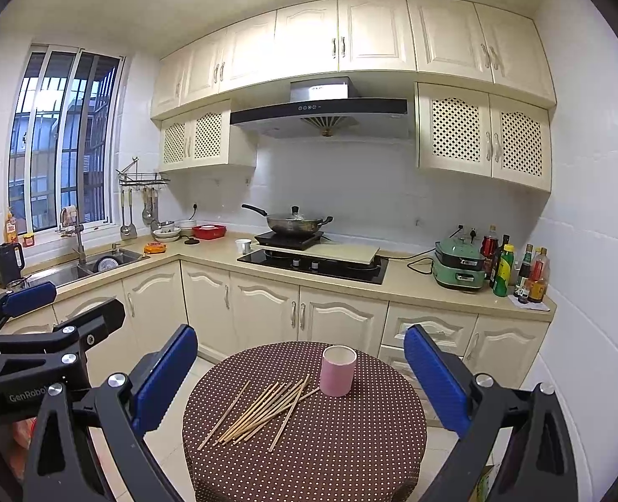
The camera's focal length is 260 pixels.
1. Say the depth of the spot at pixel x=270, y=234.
~55.3 inches.
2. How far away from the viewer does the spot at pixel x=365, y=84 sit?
~43.2 inches.
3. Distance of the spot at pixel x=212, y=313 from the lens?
~55.7 inches.
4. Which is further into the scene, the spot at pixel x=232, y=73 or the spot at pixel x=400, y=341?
The spot at pixel x=232, y=73.
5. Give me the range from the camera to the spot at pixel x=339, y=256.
~47.3 inches.
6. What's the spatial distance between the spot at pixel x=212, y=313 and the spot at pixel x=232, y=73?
~56.6 inches.
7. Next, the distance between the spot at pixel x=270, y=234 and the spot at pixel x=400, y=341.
~34.2 inches.
